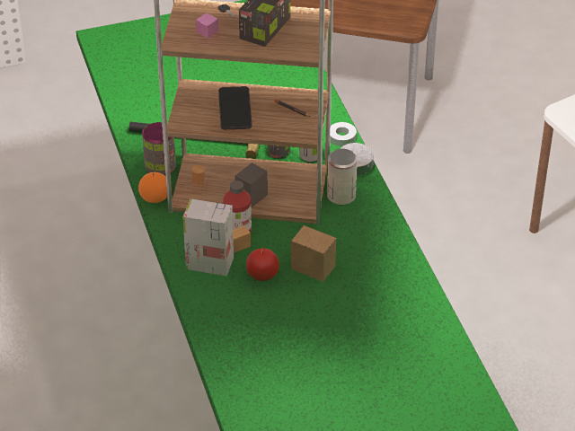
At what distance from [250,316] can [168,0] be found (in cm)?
244.6

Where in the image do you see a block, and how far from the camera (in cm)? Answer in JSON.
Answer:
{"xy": [254, 182], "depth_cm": 368.8}

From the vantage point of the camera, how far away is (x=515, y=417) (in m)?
4.340

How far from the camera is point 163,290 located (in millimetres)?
4684

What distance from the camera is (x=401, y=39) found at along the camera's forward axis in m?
4.819

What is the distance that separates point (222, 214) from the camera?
3.497 m

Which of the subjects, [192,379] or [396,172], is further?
[396,172]

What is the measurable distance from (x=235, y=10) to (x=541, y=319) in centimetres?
154.6

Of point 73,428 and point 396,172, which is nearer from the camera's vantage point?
point 73,428

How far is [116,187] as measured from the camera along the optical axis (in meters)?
5.006

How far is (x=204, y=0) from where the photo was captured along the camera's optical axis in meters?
3.553

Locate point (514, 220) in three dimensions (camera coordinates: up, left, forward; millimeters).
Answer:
(-15, -683, 4898)

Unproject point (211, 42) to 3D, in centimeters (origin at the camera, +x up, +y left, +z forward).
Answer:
(36.6, 16.1, 344.2)

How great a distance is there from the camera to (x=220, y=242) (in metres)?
3.519

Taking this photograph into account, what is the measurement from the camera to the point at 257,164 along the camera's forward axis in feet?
12.589

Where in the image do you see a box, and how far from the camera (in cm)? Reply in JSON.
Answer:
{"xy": [208, 237], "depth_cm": 351.6}

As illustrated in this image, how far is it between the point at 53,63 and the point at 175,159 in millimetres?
1741

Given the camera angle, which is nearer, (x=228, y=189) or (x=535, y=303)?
(x=228, y=189)

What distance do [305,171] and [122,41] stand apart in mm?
701
